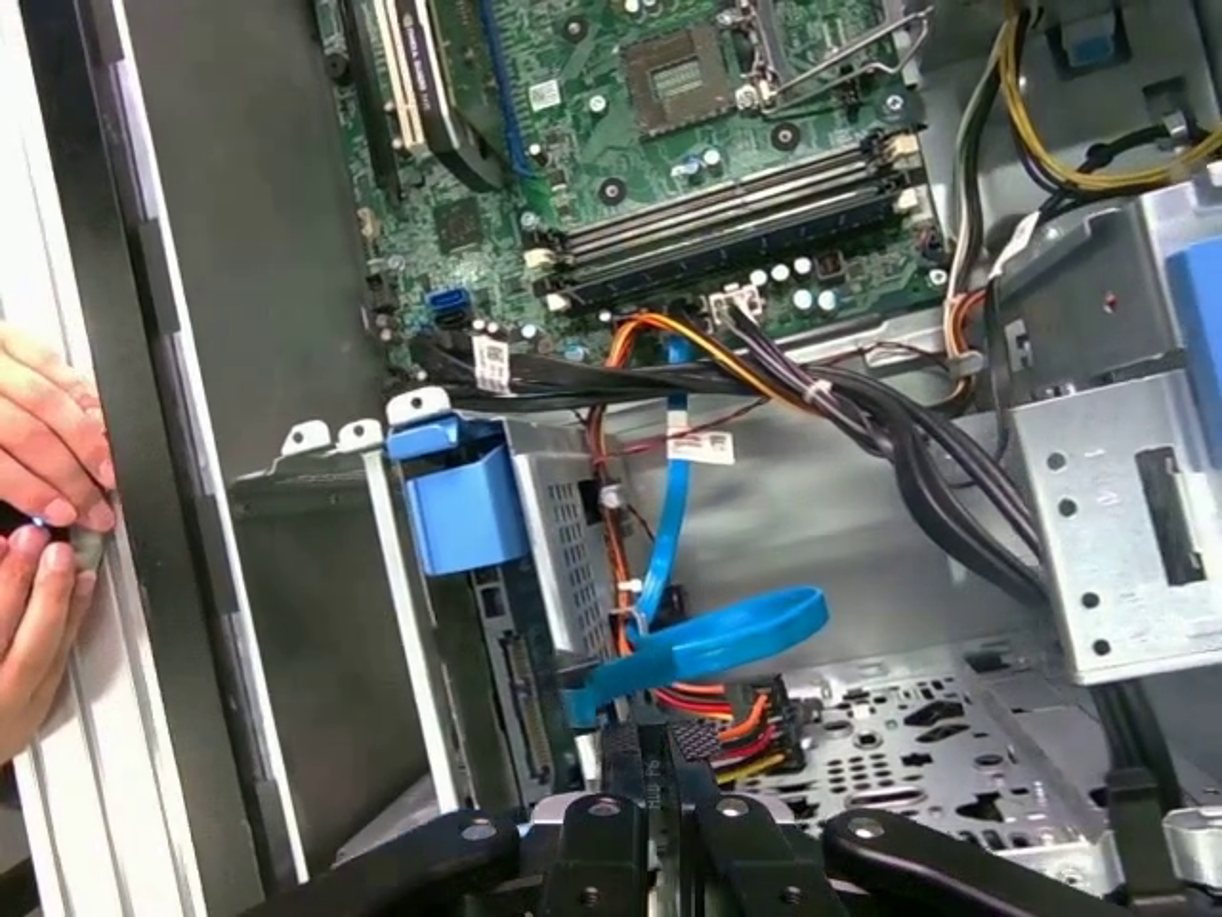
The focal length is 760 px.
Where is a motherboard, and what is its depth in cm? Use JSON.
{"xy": [569, 163], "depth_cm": 33.5}
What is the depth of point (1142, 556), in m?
0.16
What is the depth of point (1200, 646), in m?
0.15
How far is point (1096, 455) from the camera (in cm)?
15.9
